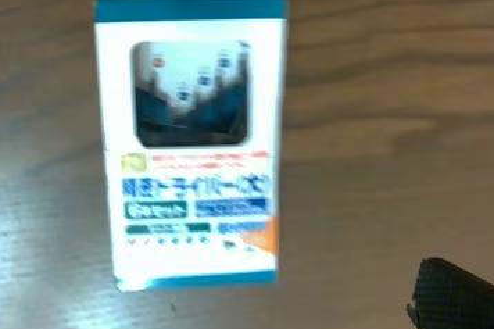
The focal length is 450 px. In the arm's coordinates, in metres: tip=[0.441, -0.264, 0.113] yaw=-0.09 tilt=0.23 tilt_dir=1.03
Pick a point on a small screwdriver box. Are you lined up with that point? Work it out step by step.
Small screwdriver box: pixel (190, 10)
Spot straight below the gripper: (171, 160)
Offset right in the image: about 0.008 m
Offset up in the image: about 0.062 m
Image right, in the arm's axes = (cos(yaw), sin(yaw)) = (cos(-0.09), sin(-0.09)) = (0.996, -0.090)
Image up, in the arm's axes = (-sin(yaw), cos(yaw)) = (0.090, 0.996)
Move = offset right * image right + offset up * image up = 0.008 * (0.996, -0.090) + 0.062 * (0.090, 0.996) = (0.014, 0.061) m
Goal = tip + move = (0.441, -0.264) + (0.014, 0.061) = (0.455, -0.203) m
Distance to move = sqrt(0.014^2 + 0.061^2) = 0.063 m
Lined up (within 0.02 m)? 0.063 >= 0.02, so no
